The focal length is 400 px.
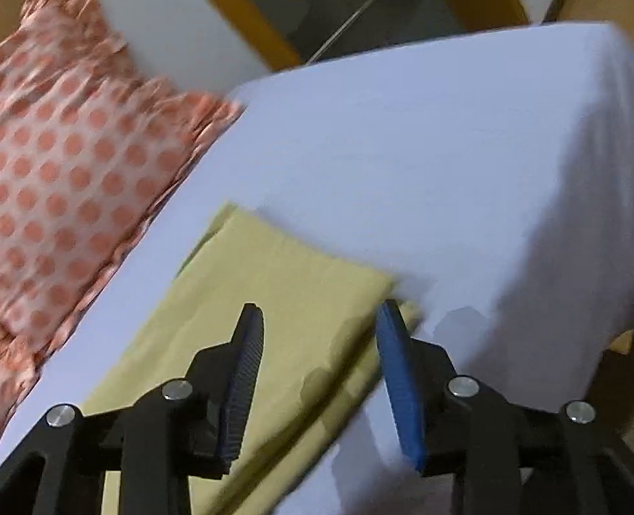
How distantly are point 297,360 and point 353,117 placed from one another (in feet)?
0.614

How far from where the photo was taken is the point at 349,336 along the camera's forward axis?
15.8cm

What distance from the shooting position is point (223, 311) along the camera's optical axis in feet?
0.752

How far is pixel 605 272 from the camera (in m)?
0.168

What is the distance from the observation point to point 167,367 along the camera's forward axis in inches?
9.19

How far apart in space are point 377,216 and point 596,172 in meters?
0.112

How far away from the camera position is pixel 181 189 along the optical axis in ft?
1.485

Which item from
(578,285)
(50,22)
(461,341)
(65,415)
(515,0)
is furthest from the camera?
(515,0)

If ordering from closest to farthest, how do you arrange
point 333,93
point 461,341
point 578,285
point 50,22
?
point 461,341
point 578,285
point 333,93
point 50,22

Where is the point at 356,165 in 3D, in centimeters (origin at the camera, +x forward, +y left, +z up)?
(23.7, -2.4, 5.6)

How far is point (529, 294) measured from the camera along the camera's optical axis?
0.441 ft

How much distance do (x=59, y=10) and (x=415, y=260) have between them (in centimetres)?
63.9

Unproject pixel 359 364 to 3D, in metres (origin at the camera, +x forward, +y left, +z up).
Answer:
(0.152, -0.017, -0.042)

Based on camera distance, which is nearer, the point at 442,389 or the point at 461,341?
the point at 442,389

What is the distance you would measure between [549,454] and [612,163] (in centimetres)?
15.6

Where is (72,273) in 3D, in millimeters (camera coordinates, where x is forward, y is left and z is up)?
(425, 299, -27)

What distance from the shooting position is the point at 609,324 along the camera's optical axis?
0.645 feet

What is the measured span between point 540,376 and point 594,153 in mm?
103

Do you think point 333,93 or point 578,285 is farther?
point 333,93

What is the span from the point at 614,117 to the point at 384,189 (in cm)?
13.1

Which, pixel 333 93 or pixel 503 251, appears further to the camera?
pixel 333 93

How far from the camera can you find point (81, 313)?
17.01 inches

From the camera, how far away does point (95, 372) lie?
302mm
